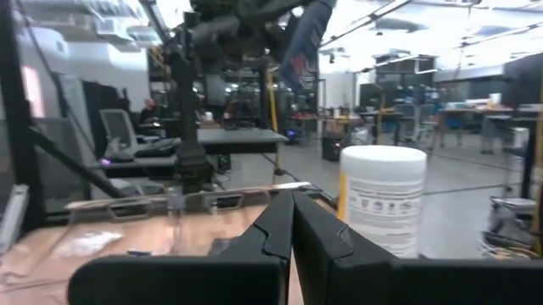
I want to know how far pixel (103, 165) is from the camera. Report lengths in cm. 103.9 centimetres
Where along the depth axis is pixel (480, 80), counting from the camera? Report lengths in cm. 515.0 centimetres
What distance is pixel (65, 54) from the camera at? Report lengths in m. 4.056 metres
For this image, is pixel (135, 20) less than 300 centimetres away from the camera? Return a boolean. False
